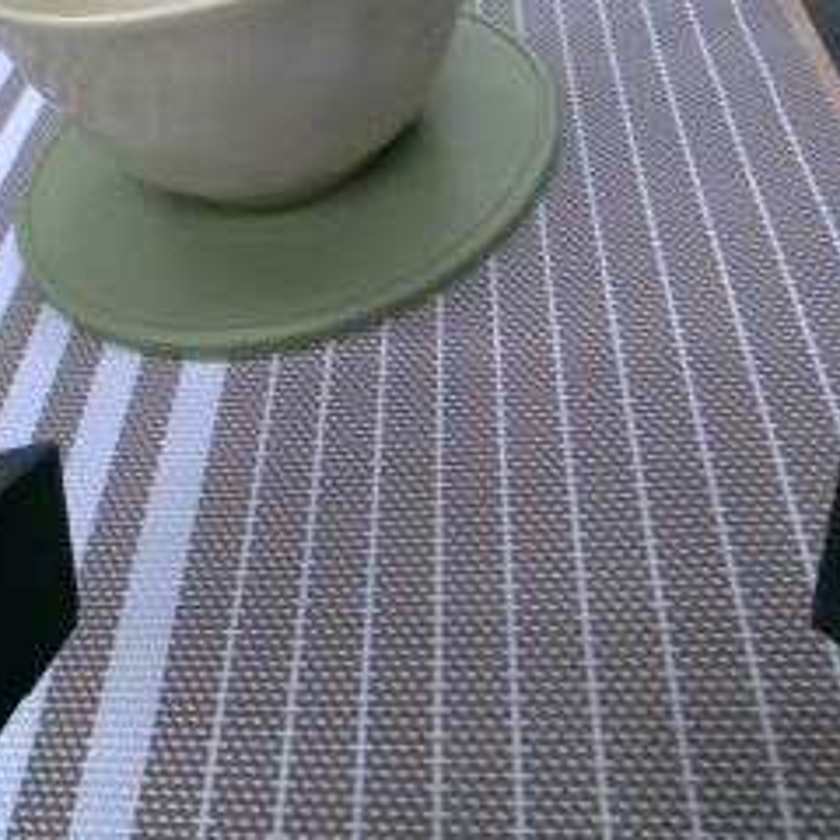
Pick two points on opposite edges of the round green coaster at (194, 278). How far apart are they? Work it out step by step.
True size ≈ 14.5 cm
Edge pixels: (33, 281), (555, 131)
Size in pixels = √((555 − 33)² + (281 − 131)²) = 543 px
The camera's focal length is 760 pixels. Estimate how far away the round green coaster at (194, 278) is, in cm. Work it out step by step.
Distance from the camera = focal length × true size / size in pixels = 760 × 14.5 / 543 = 20.3 cm
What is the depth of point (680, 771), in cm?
11.6
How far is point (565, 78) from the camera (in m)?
0.22
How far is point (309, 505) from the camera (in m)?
0.15
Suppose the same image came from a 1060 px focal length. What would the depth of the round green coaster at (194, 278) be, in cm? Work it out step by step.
Distance from the camera = focal length × true size / size in pixels = 1060 × 14.5 / 543 = 28.3 cm
